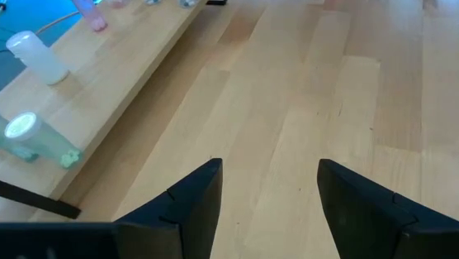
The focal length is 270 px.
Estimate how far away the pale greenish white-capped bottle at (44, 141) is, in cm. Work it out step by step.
Physical span ≈ 2.6 cm
Edges: (38, 153), (52, 127)
Span in pixels = √((52 − 38)² + (153 − 127)²) = 30 px
Distance from the camera = focal length × physical span ÷ span in pixels = 270 × 2.6 ÷ 30 = 23.4 cm
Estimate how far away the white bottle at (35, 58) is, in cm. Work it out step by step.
Physical span ≈ 3.3 cm
Edges: (28, 67), (47, 47)
Span in pixels = √((47 − 28)² + (67 − 47)²) = 28 px
Distance from the camera = focal length × physical span ÷ span in pixels = 270 × 3.3 ÷ 28 = 31.8 cm
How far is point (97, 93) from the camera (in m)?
0.32
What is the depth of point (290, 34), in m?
0.40
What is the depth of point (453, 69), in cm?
31.4
